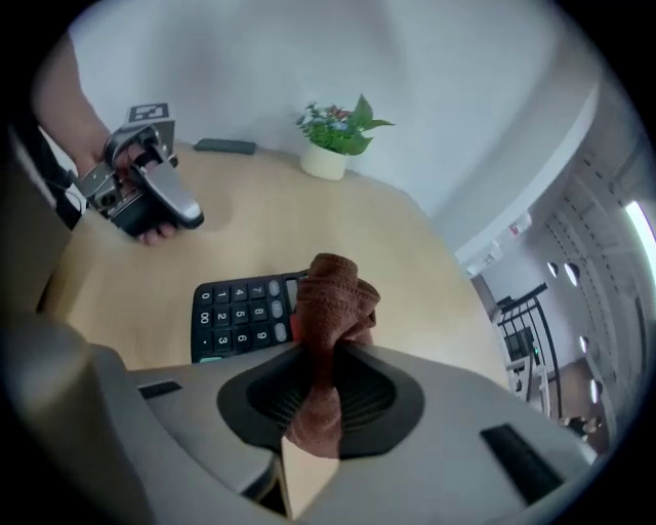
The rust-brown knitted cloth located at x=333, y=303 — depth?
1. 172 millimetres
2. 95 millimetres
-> 2
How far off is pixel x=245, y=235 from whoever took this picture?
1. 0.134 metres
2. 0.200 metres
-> 2
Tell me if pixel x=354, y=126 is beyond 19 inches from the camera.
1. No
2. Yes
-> 1
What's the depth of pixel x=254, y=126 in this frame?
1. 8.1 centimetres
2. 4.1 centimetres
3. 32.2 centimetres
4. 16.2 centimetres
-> 3
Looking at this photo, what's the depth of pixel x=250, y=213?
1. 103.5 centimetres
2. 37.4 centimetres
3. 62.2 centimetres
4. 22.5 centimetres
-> 4
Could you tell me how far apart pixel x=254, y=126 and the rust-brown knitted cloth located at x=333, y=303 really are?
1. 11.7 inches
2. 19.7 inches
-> 2
